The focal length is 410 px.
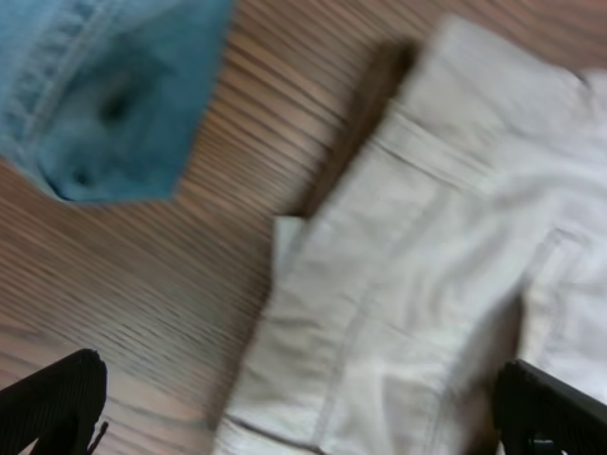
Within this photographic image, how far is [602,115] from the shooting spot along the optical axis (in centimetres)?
19.7

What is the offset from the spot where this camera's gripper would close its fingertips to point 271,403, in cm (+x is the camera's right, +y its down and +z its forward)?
(-1.5, 5.4, 10.9)

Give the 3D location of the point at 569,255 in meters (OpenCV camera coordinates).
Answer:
(0.136, 0.015, 0.208)

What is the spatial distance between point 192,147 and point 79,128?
5.6 centimetres

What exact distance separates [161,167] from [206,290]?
2.40 inches

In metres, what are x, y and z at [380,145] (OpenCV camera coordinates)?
(0.035, -0.037, 0.188)

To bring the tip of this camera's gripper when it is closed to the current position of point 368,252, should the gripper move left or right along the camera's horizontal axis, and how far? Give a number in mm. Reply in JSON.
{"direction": "right", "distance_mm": 32}

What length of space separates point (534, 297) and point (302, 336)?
0.396ft

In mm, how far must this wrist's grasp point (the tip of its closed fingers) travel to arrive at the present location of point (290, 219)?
102

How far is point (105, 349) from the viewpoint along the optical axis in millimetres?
191

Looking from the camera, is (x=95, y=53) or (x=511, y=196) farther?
(x=511, y=196)

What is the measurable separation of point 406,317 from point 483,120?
10.1cm

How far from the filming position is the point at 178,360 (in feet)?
0.642

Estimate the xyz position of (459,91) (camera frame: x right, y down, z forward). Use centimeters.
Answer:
(7.1, -6.2, 18.8)

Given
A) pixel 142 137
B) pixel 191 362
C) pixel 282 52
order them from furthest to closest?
pixel 191 362, pixel 282 52, pixel 142 137

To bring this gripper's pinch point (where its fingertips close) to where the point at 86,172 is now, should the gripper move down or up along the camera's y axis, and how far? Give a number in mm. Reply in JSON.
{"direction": "up", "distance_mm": 53}

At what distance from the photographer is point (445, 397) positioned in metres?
0.214

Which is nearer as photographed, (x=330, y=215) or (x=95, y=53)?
(x=95, y=53)

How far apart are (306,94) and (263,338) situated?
4.54 inches

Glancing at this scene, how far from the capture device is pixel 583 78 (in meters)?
0.193

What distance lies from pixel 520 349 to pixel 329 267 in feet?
0.371

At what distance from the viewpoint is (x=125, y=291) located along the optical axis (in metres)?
0.187

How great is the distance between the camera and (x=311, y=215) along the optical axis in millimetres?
190

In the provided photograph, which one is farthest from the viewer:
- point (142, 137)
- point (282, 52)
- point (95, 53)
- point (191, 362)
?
point (191, 362)

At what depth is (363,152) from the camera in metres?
0.188

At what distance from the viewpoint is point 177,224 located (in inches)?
7.25

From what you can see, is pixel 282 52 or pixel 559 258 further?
pixel 559 258
